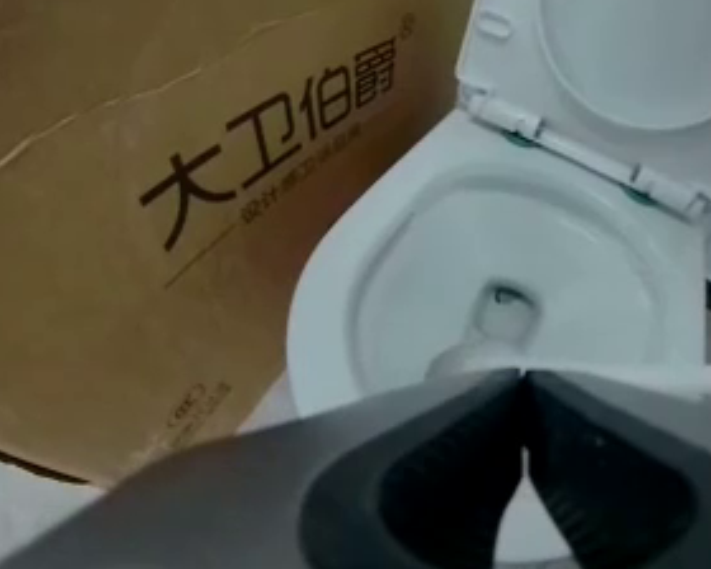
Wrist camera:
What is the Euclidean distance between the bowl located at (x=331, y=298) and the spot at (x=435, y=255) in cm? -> ~18.1 centimeters.
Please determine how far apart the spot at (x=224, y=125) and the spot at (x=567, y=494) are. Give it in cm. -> ~33.5 centimeters.
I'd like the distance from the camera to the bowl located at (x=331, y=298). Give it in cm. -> ~31.2 centimeters.
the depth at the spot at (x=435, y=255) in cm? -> ~44.9 centimeters.
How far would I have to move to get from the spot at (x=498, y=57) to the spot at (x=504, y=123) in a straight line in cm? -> ~7.8 centimeters.
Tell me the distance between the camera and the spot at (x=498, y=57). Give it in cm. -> ~34.0 centimeters.
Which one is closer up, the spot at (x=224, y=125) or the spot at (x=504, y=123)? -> The spot at (x=224, y=125).
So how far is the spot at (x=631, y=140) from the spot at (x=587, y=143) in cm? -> ~5.3 centimeters.
